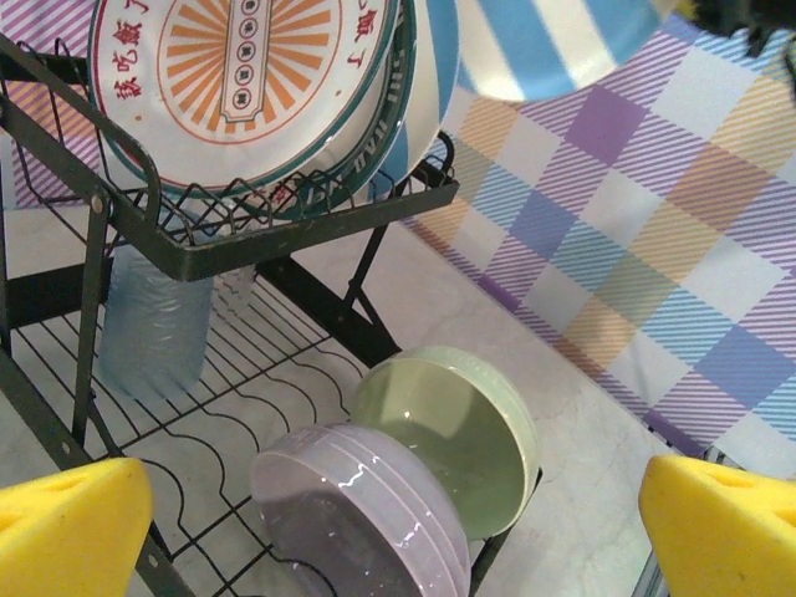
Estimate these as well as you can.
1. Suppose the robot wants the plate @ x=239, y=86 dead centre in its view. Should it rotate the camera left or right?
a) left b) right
a) left
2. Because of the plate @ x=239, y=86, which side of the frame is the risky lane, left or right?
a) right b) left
b) left
